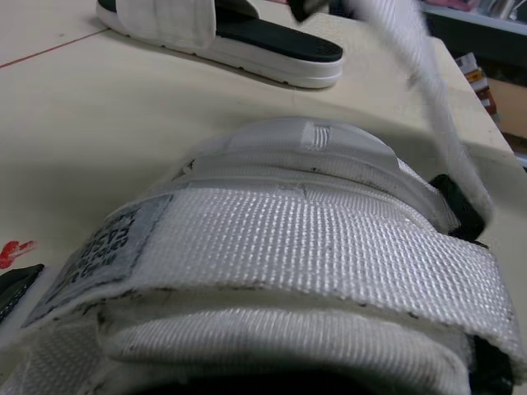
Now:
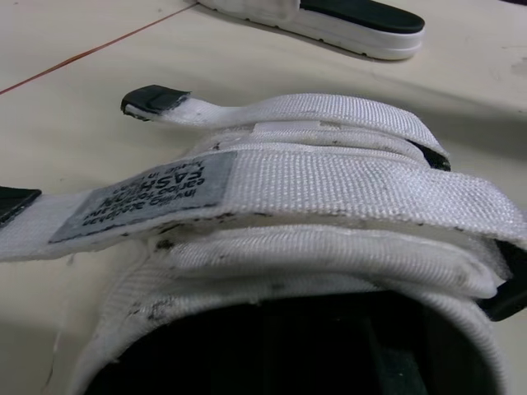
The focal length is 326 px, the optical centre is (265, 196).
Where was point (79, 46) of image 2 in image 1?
out of view
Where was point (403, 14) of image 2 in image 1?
[321, 43]
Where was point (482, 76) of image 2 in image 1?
[400, 102]
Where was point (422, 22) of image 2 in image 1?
[341, 51]
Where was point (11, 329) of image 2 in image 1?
out of view
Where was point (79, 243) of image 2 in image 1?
moved
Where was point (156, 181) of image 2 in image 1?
on the gripper
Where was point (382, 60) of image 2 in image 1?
[304, 88]
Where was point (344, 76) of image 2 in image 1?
[264, 106]
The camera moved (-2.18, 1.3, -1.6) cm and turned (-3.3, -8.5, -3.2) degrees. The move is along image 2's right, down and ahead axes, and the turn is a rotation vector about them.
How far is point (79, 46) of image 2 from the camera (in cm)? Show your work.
Match in image 1: out of view, so can't triangulate
Estimated depth ≈ 21.0 cm
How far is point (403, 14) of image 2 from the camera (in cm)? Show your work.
Match in image 1: (321, 43)
Lens distortion: small
Corrected for the turn = (321, 43) rotated by (3.3, 8.5, 3.2) degrees = (385, 18)
Shift in x = 385 - 403 = -18 px
Pixels from centre = 385 - 265 = 120 px
Depth = (focal length × move right - pixels from centre × move ahead) / shift = (326 × (-2.18) - 120 × (-1.6)) / (-18) = (-710.68 - (-192)) / (-18) = -518.68 / (-18) = 28.8 cm
